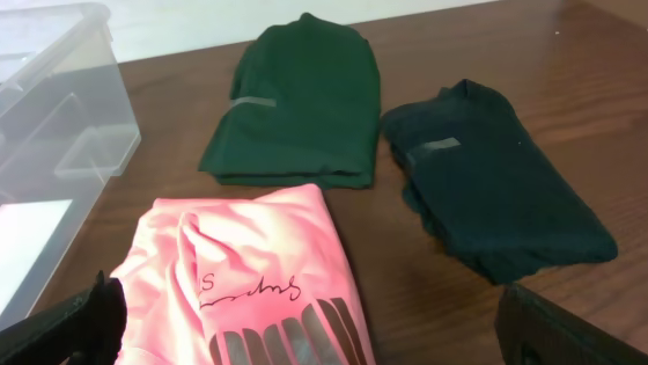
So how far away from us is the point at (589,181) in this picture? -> 30.8 centimeters
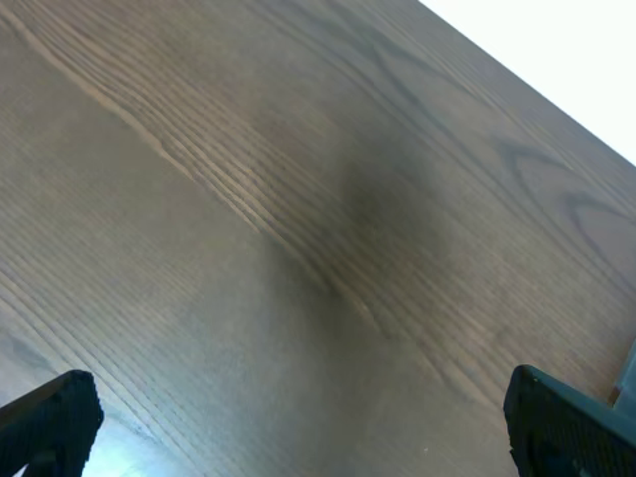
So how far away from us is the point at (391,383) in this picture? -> 37.9 centimeters
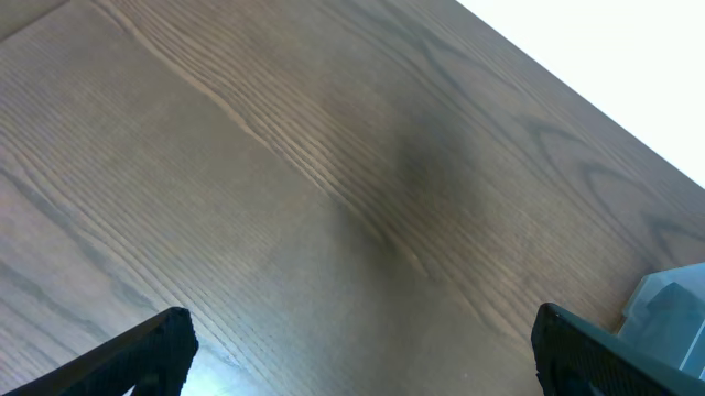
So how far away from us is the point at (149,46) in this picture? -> 40.6 centimeters
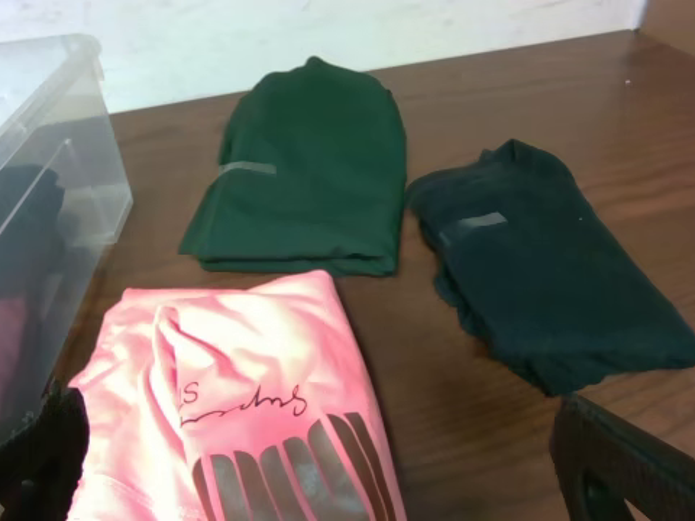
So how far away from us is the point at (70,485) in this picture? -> 8.6 centimeters
